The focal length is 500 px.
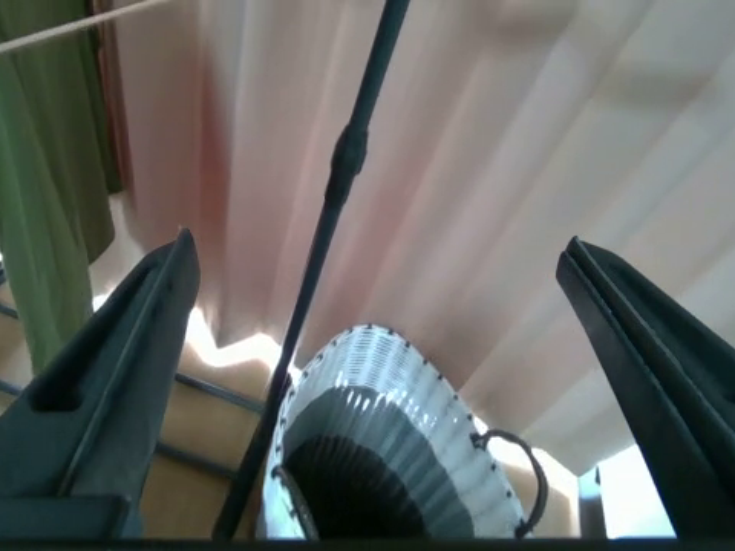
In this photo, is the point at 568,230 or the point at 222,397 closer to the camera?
the point at 568,230

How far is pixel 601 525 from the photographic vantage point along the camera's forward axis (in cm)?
111.9

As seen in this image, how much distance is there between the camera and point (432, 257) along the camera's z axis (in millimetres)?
895

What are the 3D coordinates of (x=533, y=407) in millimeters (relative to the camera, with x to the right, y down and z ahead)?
(375, 302, 1154)

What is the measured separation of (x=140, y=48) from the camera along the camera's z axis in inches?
28.58

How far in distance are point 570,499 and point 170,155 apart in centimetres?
117.4

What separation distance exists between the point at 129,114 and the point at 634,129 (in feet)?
2.457

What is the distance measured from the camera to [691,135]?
0.654 m

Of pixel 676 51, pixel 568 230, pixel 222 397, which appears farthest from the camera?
pixel 222 397

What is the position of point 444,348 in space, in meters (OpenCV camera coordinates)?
(0.162, 0.156, 1.077)

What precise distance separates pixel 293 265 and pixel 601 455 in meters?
0.866

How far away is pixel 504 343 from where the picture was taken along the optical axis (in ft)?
3.346

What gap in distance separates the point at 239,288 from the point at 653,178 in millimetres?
804

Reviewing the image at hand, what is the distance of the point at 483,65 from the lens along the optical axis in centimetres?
63.6

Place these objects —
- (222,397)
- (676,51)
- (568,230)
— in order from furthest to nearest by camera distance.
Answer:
1. (222,397)
2. (568,230)
3. (676,51)

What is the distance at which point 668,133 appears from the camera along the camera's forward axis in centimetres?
65.9

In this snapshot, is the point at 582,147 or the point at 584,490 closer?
the point at 582,147

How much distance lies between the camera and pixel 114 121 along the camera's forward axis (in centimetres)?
81.9

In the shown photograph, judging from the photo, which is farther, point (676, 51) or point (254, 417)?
point (254, 417)

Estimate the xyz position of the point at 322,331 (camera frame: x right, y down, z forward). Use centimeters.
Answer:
(-10.5, 12.7, 113.3)

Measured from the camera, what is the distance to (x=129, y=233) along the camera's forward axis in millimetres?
1009

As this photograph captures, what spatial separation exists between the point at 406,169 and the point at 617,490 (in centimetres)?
89.6

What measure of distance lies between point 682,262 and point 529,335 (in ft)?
0.965
